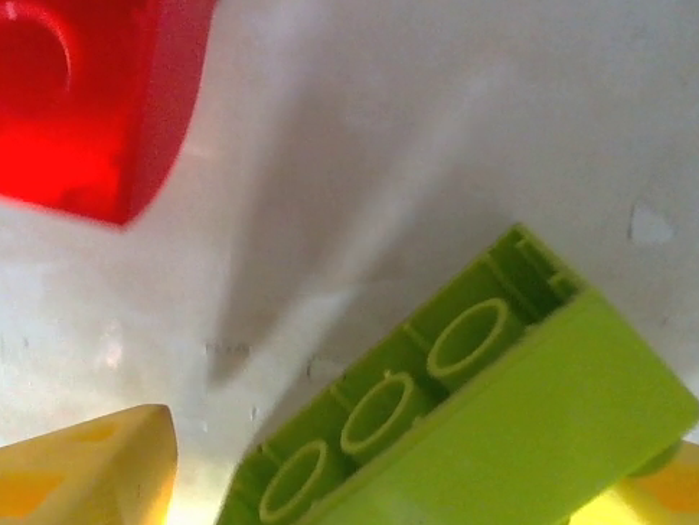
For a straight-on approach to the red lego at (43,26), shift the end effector 1.4in left and 2.5in up.
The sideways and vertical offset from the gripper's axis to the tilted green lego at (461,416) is 0.5in right and 1.1in up.
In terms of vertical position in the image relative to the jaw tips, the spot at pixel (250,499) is further down.
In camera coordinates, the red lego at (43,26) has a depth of 2.5in.
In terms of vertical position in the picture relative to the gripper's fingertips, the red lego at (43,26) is further up.
